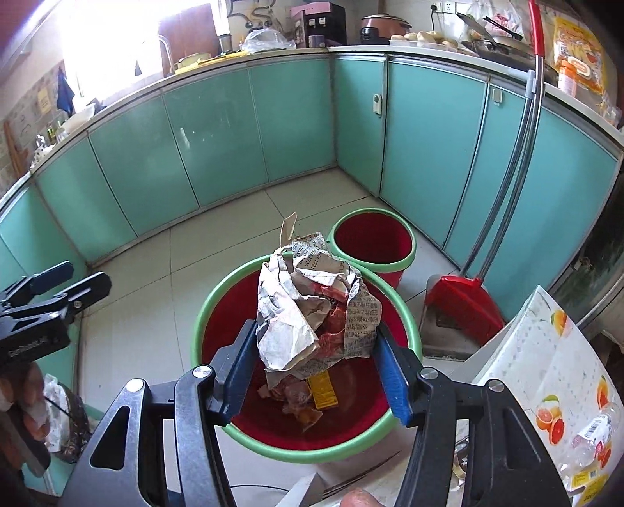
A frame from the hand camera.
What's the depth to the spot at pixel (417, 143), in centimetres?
The distance from the camera to the spot at pixel (417, 143) is 75.4cm.

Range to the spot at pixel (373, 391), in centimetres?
The spot at pixel (373, 391) sits 33.3cm from the camera.

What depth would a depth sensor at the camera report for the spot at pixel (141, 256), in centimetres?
The z-distance from the camera to the spot at pixel (141, 256) is 106.0cm.

